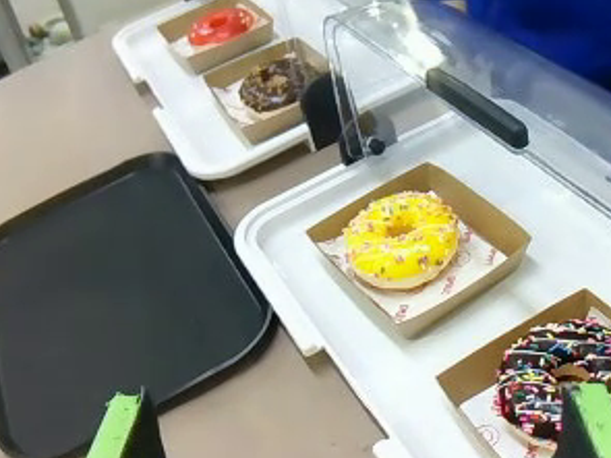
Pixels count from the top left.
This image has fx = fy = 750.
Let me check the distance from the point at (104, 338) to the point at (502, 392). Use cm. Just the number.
35.2
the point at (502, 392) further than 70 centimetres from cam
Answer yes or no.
No
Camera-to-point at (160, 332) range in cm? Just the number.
63.0
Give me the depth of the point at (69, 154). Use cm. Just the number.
89.2
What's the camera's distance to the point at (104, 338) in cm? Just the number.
64.1
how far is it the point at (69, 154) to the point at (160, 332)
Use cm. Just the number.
35.8
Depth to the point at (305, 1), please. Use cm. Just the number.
66.7
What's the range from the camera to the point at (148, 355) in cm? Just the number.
61.2
